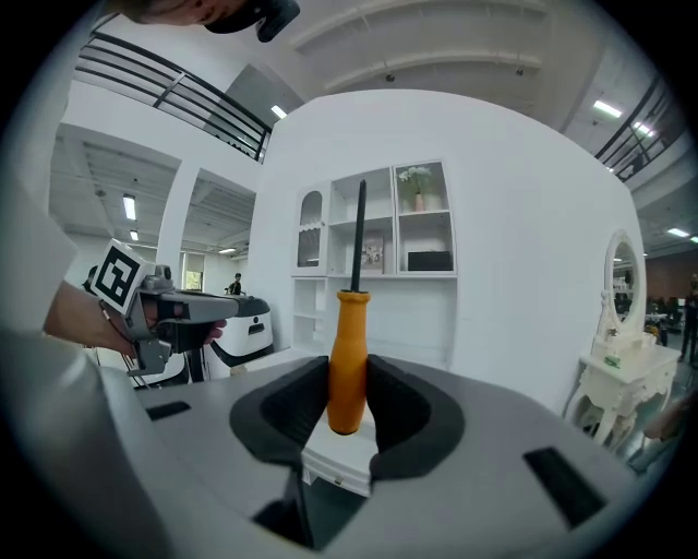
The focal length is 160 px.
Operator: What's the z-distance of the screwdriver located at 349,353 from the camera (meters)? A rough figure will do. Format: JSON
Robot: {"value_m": 0.10}
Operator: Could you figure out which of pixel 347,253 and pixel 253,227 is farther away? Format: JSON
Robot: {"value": "pixel 253,227"}
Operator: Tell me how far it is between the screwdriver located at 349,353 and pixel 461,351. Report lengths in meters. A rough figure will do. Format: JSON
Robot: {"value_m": 1.01}
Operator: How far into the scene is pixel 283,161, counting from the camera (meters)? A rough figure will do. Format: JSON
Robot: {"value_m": 1.66}
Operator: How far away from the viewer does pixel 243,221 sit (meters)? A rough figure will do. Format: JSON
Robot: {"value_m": 3.01}
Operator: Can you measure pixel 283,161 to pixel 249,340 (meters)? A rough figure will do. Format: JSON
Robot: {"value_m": 1.95}
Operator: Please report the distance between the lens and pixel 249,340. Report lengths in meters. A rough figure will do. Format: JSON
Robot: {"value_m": 1.08}
